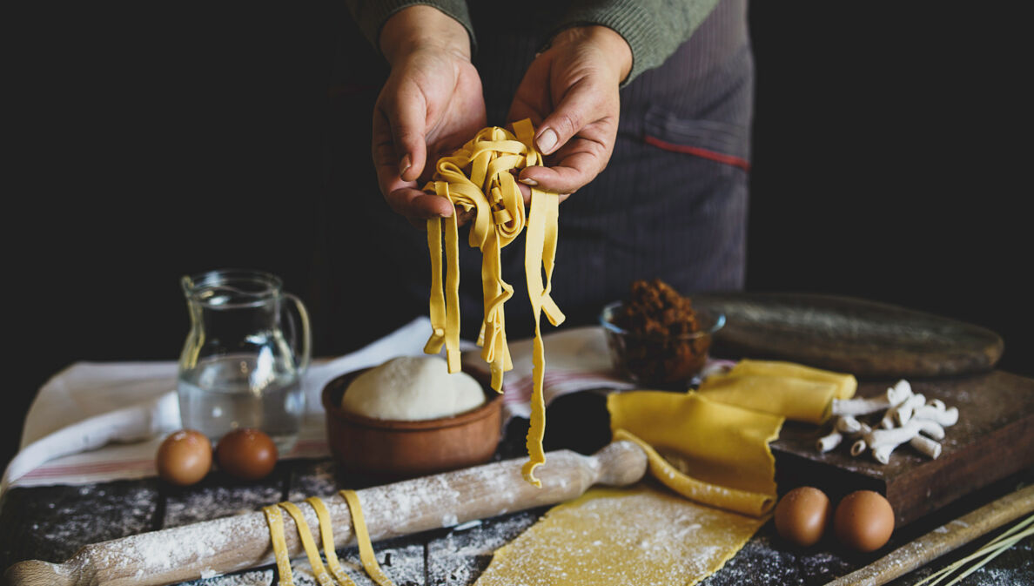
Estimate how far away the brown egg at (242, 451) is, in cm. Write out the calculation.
Edge pixels: (214, 455), (278, 455)
Actual span ≈ 8.4 cm
Span in pixels = 278 - 214 = 64 px
Focal length ≈ 870 px
Distance from the camera = focal length · actual span / span in pixels = 870 · 8.4 / 64 = 114.2 cm
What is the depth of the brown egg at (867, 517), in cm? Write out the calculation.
Edge pixels: (864, 490), (864, 553)
Actual span ≈ 7.2 cm
Span in pixels = 553 - 490 = 63 px
Distance from the camera = focal length · actual span / span in pixels = 870 · 7.2 / 63 = 99.4 cm
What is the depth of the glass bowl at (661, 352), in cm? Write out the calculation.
Edge pixels: (601, 313), (723, 326)
Actual span ≈ 19.2 cm
Span in pixels = √((723 - 601)² + (326 - 313)²) = 123 px
Distance from the camera = focal length · actual span / span in pixels = 870 · 19.2 / 123 = 135.8 cm
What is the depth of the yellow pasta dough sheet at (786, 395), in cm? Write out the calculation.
Edge pixels: (697, 392), (856, 382)
Actual span ≈ 22.7 cm
Span in pixels = √((856 - 697)² + (392 - 382)²) = 159 px
Distance from the camera = focal length · actual span / span in pixels = 870 · 22.7 / 159 = 124.2 cm
